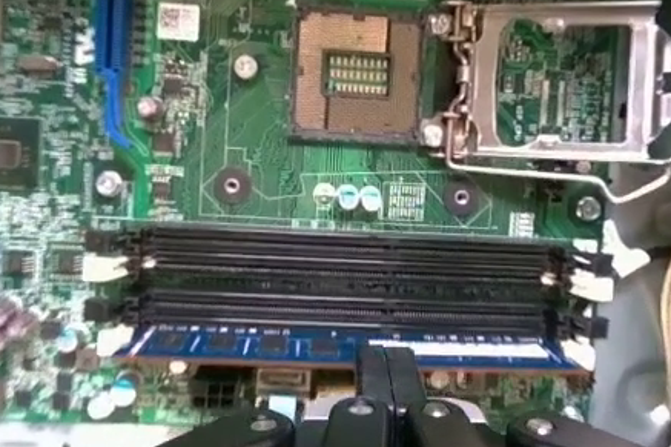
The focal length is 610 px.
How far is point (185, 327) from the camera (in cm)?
18.7
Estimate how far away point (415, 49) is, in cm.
19.4
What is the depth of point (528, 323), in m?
0.197
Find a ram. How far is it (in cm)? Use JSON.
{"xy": [312, 343], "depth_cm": 18.6}
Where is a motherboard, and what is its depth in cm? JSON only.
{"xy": [235, 142], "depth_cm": 19.5}
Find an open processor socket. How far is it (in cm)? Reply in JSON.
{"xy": [349, 77], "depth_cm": 19.5}
